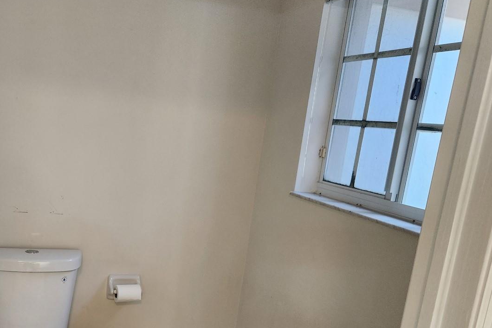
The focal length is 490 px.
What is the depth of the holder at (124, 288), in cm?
224.8
